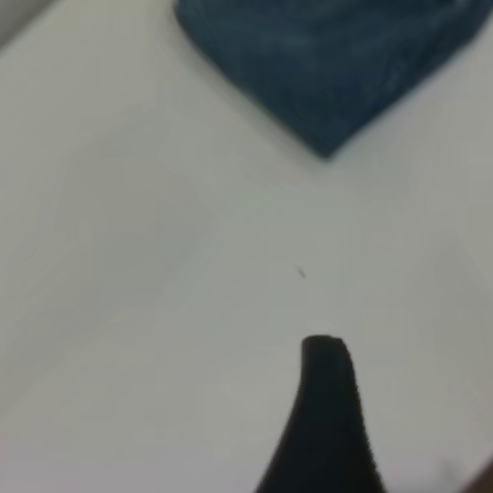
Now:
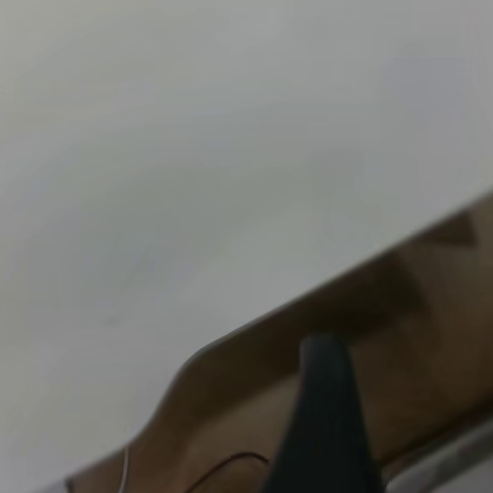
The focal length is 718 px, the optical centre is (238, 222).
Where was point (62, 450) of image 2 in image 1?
out of view
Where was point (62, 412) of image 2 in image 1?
out of view
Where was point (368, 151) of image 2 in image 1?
[436, 478]
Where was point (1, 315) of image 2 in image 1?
out of view
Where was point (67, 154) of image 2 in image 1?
out of view
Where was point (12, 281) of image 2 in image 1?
out of view
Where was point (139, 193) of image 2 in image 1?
out of view
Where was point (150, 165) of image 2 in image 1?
out of view
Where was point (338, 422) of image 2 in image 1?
on the gripper
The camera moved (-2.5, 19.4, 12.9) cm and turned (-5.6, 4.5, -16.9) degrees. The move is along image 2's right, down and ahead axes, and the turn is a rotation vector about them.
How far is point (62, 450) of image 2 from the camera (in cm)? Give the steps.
Match in image 1: out of view, so can't triangulate
Depth ≈ 34.6 cm
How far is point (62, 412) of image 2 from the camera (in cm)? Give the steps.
Match in image 1: out of view, so can't triangulate
Depth ≈ 35.2 cm
